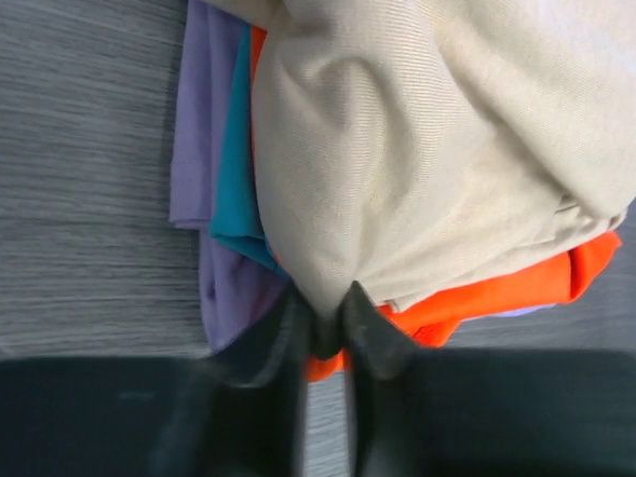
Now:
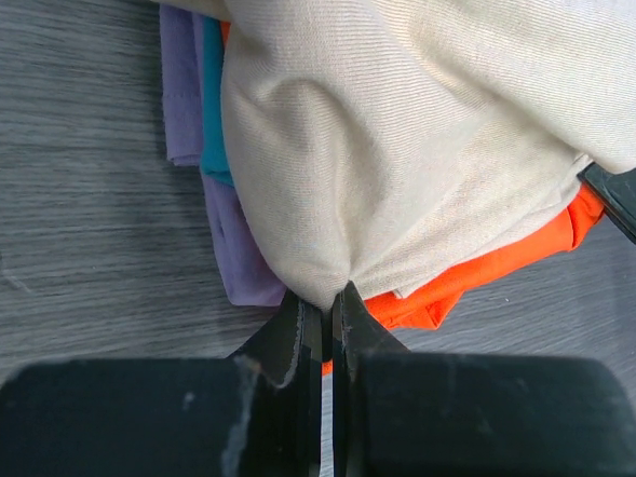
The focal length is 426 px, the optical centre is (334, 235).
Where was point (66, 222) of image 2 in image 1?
[60, 292]
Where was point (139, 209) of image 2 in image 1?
[131, 282]
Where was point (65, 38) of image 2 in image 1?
[80, 121]
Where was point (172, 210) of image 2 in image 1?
[162, 283]
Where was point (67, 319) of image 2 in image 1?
hidden
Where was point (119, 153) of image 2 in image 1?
[118, 228]
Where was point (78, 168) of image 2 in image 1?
[77, 242]
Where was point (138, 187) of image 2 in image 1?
[132, 260]
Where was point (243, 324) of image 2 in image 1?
hidden
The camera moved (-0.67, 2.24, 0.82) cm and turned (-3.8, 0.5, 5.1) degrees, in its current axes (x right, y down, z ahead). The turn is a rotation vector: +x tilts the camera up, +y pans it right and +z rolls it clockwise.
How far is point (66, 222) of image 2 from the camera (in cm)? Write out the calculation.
In image 1: (60, 292)
Lens distortion: small
With the camera's turn undone = (60, 292) rotated by (3.8, -0.5, -5.1) degrees = (62, 288)
Disparity in y = 288 - 222 = 66 px
Pixels from centre = 288 - 235 = 53 px
Depth = (focal length × move down - pixels from centre × move ahead) / disparity = (426 × 2.24 - 53 × 0.82) / 66 = (954.24 - 43.46) / 66 = 910.78 / 66 = 13.8 cm
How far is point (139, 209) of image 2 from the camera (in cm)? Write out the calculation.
In image 1: (131, 282)
Lens distortion: small
With the camera's turn undone = (131, 282) rotated by (3.8, -0.5, -5.1) degrees = (131, 272)
Disparity in y = 272 - 209 = 63 px
Pixels from centre = 272 - 235 = 37 px
Depth = (focal length × move down - pixels from centre × move ahead) / disparity = (426 × 2.24 - 37 × 0.82) / 63 = (954.24 - 30.34) / 63 = 923.9 / 63 = 14.7 cm
